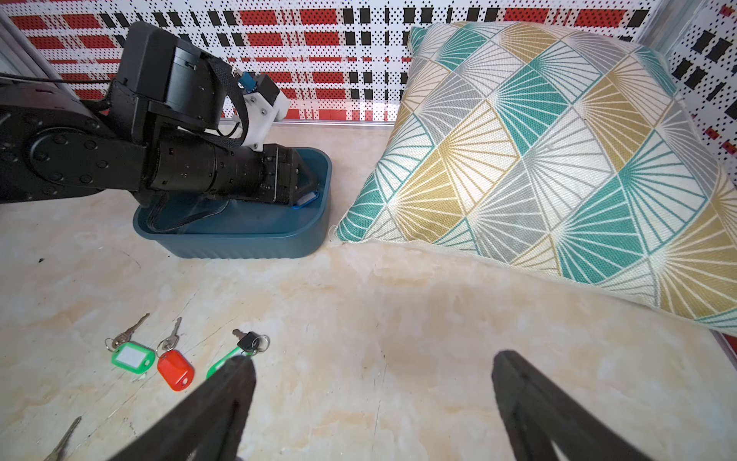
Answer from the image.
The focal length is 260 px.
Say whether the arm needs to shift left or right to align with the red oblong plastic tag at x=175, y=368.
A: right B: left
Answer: B
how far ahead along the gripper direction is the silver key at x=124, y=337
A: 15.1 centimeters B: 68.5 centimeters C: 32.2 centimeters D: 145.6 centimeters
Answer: A
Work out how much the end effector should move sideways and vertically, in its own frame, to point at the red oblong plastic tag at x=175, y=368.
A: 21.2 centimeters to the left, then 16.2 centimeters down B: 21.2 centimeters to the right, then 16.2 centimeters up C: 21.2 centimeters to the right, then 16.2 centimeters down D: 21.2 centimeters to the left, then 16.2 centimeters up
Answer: A
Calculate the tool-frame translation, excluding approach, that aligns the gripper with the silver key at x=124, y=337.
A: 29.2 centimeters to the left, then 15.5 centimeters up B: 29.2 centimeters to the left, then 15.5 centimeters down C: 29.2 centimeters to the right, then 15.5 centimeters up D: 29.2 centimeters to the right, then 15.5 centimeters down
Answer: B
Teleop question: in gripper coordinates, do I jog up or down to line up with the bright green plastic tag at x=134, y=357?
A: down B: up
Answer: A
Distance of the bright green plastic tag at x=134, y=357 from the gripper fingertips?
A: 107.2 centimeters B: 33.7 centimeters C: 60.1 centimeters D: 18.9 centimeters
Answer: B
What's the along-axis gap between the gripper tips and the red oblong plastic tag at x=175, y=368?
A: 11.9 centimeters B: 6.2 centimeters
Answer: A
